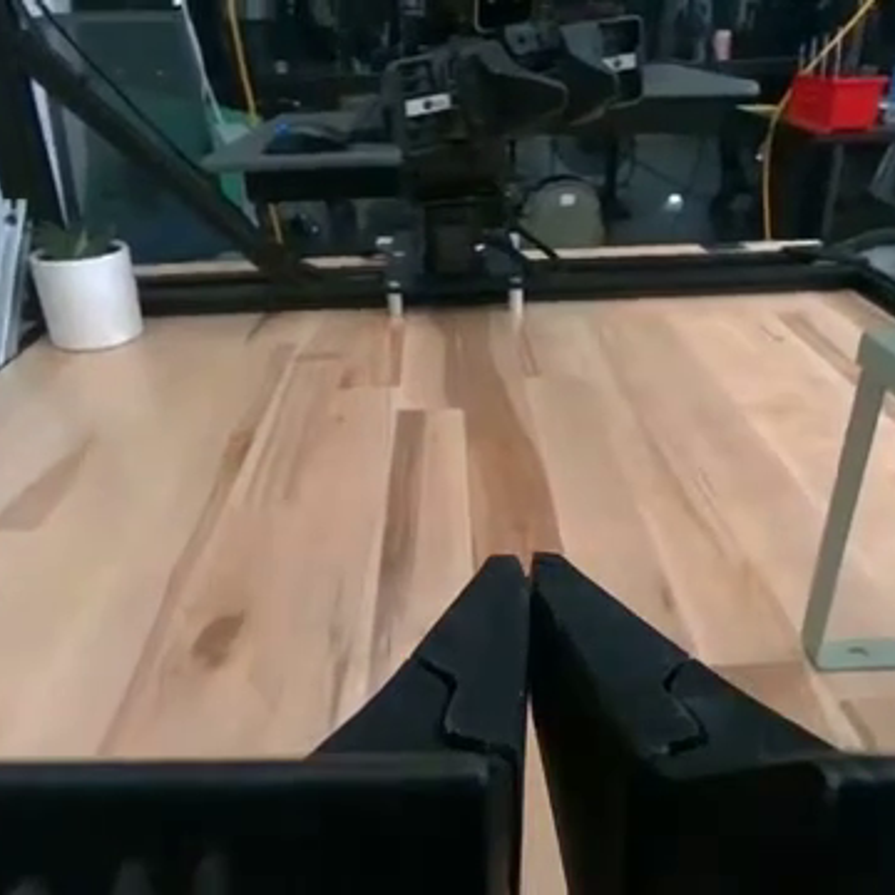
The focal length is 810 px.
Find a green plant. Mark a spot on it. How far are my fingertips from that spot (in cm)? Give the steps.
Where the fingertips would meet: pixel (528, 586), depth ≈ 10.9 cm
Green plant: pixel (68, 244), depth ≈ 65.9 cm
Forward = object depth - fingertip depth = 65.9 - 10.9 = 55.0 cm
Right of the fingertips ≈ -32.5 cm
Down from the fingertips ≈ -18.7 cm
Straight-line distance = √(forward² + right² + down²) = √(55.0² + (-32.5)² + (-18.7)²) = 66.6 cm
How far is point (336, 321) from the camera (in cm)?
71.5
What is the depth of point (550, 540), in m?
0.400
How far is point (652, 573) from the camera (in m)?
0.372
